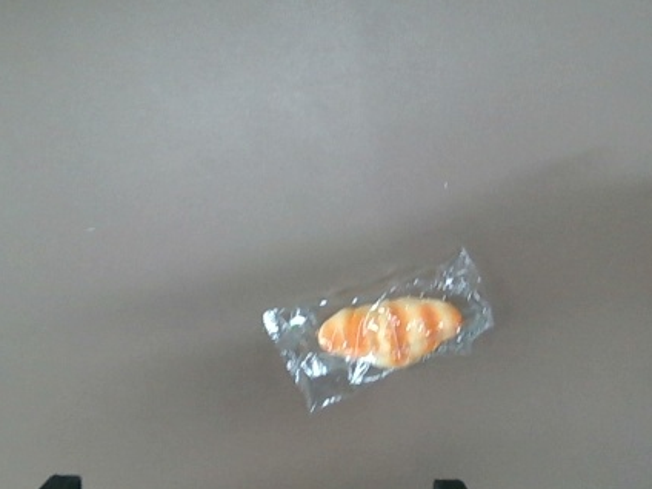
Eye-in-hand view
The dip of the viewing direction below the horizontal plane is 82°.
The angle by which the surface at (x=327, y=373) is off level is 4°.
